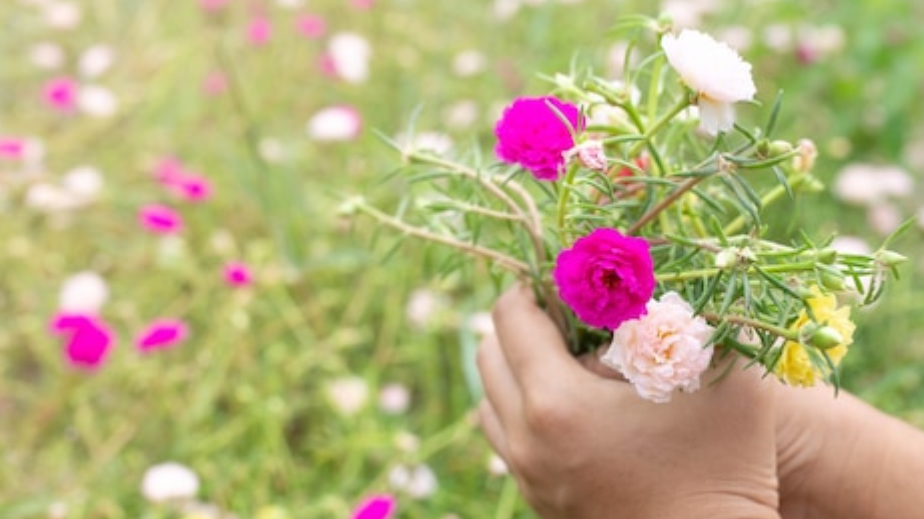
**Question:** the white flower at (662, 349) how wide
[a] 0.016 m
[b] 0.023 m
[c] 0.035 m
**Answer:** c

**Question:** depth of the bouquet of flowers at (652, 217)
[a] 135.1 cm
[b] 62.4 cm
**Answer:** b

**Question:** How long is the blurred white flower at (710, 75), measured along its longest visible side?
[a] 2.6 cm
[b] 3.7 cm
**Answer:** b

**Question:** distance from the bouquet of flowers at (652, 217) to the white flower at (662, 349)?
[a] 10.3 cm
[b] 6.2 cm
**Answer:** b

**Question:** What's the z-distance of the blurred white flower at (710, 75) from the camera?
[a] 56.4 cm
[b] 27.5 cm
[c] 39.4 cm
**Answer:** a

